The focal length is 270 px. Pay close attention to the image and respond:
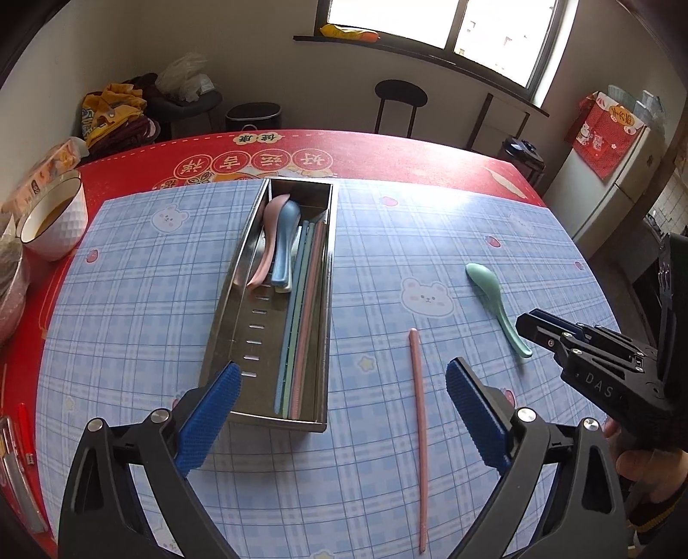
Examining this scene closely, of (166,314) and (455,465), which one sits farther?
(166,314)

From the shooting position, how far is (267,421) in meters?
0.162

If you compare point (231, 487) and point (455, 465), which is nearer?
point (231, 487)

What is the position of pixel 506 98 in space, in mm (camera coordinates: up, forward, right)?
(1080, 1012, 950)

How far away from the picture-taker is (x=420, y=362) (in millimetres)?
241

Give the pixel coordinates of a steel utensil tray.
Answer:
(241, 275)

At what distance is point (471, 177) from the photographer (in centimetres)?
49.5

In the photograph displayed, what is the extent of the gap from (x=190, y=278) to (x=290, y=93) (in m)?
1.109

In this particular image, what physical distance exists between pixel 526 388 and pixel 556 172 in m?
2.132

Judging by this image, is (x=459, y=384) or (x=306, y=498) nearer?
(x=459, y=384)

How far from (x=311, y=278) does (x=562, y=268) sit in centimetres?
47.1

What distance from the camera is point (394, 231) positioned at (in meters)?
0.349

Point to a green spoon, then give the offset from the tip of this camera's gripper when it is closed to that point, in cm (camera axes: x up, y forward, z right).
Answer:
(494, 301), offset (1.5, 16.0, 19.0)

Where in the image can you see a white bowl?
(51, 219)

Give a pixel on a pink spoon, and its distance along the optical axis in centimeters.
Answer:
[268, 223], 29.6 centimeters

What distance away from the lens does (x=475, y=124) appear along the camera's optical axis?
117.7 cm

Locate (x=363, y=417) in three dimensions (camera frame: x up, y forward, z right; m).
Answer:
(-0.114, 0.210, 0.019)

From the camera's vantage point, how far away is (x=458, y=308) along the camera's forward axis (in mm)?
290

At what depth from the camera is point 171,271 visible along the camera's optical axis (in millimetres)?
262

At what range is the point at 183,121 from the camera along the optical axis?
844 millimetres

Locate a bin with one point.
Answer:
(253, 116)

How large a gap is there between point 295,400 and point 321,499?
9.1 cm

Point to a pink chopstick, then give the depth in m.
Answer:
(421, 421), 0.208 m
